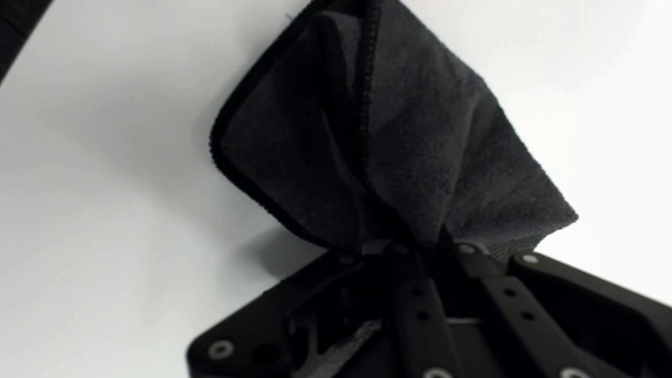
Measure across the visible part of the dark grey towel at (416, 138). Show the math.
True size ≈ 9.5 cm
Opposite edges: (319, 243), (477, 74)
Size in pixels = sqrt((477 - 319)^2 + (243 - 74)^2) = 231 px
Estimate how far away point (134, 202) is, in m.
0.185
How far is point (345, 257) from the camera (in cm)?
12.0
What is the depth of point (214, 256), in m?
0.192
